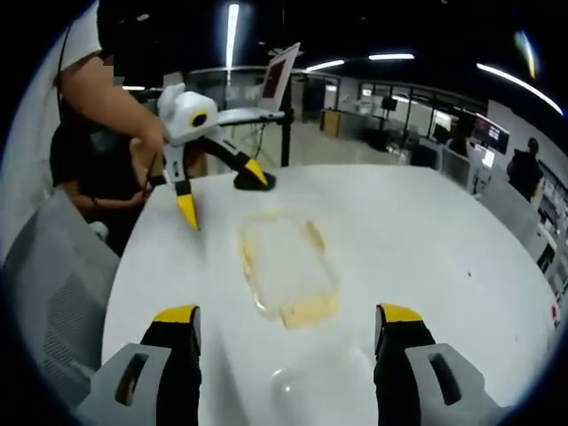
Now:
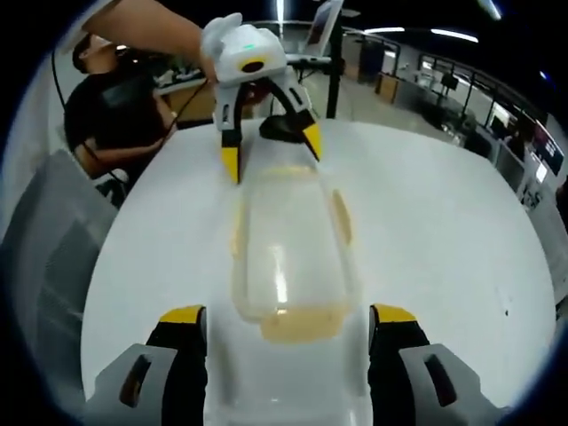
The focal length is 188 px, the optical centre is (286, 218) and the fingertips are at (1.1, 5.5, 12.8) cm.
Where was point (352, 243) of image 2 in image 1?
[327, 253]
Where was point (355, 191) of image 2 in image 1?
[323, 219]
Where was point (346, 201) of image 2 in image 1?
[316, 228]
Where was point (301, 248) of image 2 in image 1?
[292, 263]
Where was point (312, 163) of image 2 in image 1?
[282, 205]
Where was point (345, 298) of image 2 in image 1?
[332, 288]
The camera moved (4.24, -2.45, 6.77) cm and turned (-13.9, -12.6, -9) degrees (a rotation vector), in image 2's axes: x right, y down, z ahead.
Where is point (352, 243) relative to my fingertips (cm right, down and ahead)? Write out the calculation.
In image 1: (327, 253)
Lens distortion: small
Corrected for the turn = (327, 253) rotated by (13.9, 12.6, 9) degrees = (369, 218)
Disparity in y = 218 - 243 = -25 px
Pixels from centre = 218 - 218 = 0 px
Depth = (focal length * move down - pixels from centre * move ahead) / disparity = (188 * (-2.45) - 0 * 6.77) / (-25) = (-460.6 - 0) / (-25) = -460.6 / (-25) = 18.4 cm
Right of the camera ≈ 6.8 cm
Down from the camera ≈ 2.6 cm
Offset = (right, down, depth) - fingertips = (6.8, 2.6, 18.4) - (1.1, 5.5, 12.8) = (5.7, -2.9, 5.6) cm
Between the fingers? no
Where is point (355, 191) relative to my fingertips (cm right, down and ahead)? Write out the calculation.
In image 1: (323, 219)
Lens distortion: too large to triangulate
Depth by eye ≈ 23.8 cm
Right of the camera ≈ 9.2 cm
Down from the camera ≈ -3.6 cm
Offset = (right, down, depth) - fingertips = (9.2, -3.6, 23.8) - (1.1, 5.5, 12.8) = (8.1, -9.1, 11.0) cm
Between the fingers? no
